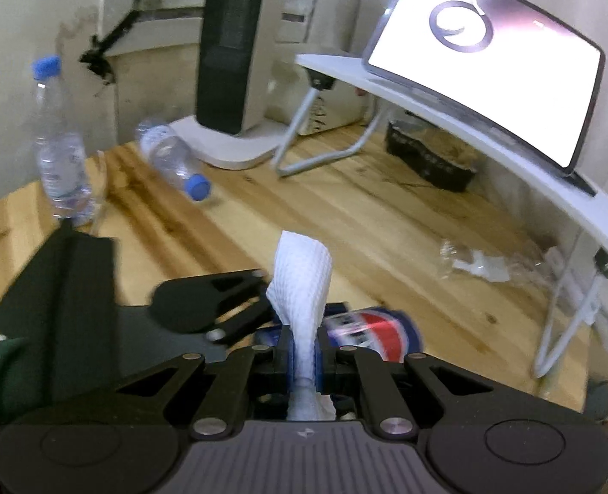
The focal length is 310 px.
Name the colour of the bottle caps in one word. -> Blue
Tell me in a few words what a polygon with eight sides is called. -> An octagon
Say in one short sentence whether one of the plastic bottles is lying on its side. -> Yes, one of the bottles is lying on its side.
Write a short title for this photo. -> Gripper Above a Cluttered Desk
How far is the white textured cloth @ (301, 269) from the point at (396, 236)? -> 33 cm
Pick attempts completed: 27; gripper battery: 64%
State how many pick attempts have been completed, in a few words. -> 27 pick attempts
